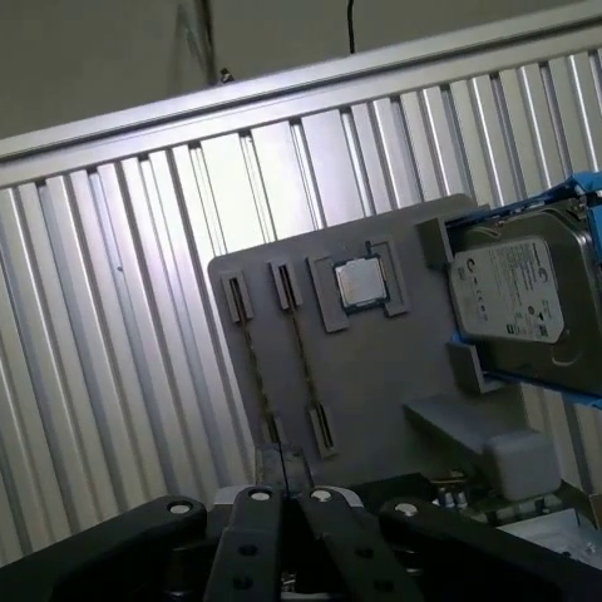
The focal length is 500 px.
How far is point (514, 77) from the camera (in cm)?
37.7
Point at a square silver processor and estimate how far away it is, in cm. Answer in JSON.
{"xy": [361, 282], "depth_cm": 35.9}
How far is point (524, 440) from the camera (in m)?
0.241
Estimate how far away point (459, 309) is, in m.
0.360
